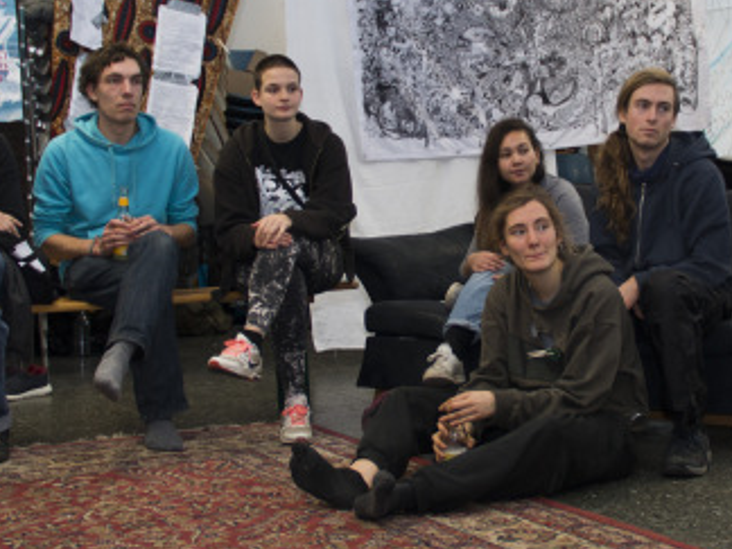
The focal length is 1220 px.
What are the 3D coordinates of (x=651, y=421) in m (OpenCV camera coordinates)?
(0.98, 0.51, 4.26)

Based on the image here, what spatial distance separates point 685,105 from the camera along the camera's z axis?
6245mm

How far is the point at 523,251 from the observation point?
320 cm

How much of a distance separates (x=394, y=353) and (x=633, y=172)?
40.5 inches

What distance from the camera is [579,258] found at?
3240 millimetres

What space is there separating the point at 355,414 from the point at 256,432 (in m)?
0.52

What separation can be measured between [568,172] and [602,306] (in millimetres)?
3680

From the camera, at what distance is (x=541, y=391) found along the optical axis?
10.0 ft

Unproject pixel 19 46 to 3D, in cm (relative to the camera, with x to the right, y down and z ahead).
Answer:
(-148, -97, 516)

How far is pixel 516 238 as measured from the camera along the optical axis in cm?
322

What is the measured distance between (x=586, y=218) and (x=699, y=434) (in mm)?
1002

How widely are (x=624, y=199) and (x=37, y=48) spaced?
3.04m

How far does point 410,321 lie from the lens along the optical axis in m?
4.17

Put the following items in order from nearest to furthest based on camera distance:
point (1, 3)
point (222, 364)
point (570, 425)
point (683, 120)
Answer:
point (570, 425), point (222, 364), point (1, 3), point (683, 120)

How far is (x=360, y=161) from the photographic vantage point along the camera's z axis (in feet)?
18.3

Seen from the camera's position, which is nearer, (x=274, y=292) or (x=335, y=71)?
(x=274, y=292)

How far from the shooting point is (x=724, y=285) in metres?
3.59

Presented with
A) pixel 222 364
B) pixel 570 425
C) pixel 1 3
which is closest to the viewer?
pixel 570 425

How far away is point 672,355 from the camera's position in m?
3.37

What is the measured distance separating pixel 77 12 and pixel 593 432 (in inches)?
136

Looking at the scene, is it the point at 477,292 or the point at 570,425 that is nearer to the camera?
the point at 570,425

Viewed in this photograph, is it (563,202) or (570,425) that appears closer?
(570,425)

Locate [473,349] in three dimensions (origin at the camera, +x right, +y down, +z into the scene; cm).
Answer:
(33, 23, 383)
